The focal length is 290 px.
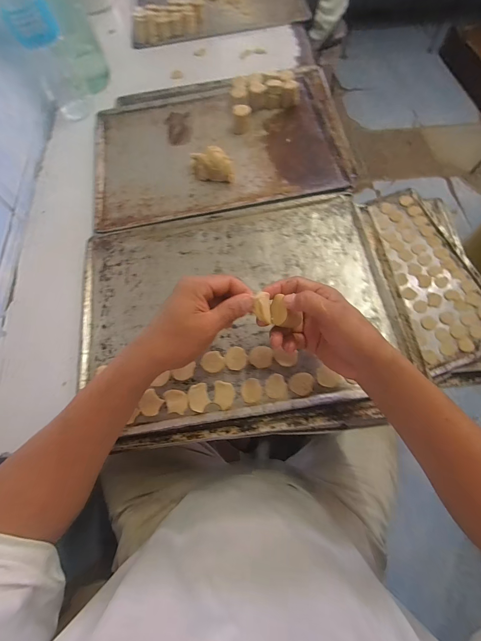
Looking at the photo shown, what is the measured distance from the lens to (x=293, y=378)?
0.393 m

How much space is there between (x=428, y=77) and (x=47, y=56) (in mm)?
2156

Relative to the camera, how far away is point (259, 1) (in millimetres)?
817

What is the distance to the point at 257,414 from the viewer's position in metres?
0.373

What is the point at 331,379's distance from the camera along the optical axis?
387 millimetres

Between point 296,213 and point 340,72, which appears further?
point 340,72

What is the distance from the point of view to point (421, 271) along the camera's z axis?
0.702 meters

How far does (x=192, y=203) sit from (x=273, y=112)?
0.273 m

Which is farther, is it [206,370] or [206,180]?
[206,180]

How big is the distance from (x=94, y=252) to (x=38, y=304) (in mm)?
150

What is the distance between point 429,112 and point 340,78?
649mm

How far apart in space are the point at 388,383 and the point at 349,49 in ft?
8.877

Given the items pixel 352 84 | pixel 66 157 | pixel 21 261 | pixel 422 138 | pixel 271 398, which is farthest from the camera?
pixel 352 84

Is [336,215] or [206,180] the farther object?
[206,180]

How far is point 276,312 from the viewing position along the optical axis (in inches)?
13.01

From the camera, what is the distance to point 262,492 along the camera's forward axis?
0.417m

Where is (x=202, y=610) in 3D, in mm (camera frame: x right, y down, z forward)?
(-32, 239, 240)

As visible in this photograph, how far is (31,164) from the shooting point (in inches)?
23.12

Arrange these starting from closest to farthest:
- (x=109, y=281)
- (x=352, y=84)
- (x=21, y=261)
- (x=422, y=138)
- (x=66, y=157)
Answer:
(x=109, y=281) < (x=21, y=261) < (x=66, y=157) < (x=422, y=138) < (x=352, y=84)

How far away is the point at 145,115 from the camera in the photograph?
634 mm

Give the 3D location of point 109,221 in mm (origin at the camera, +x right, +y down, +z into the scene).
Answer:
(-229, -174, 511)

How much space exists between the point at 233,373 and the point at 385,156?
1.926 m

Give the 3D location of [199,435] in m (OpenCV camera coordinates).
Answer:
(-0.053, 0.148, 0.374)
